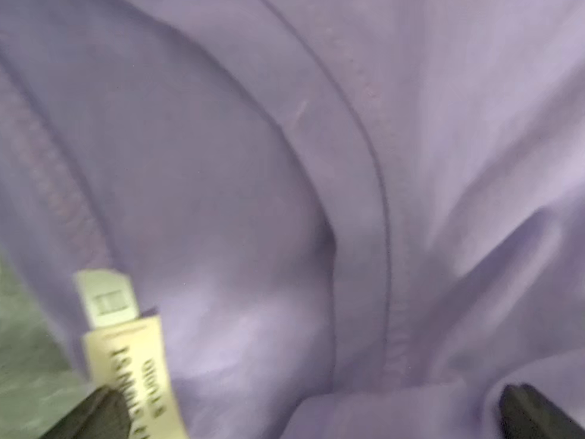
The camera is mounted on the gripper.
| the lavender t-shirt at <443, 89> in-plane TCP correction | right 3.2 centimetres and up 6.2 centimetres |
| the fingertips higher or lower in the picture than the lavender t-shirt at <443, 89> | lower |
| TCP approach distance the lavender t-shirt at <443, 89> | 3.4 centimetres |
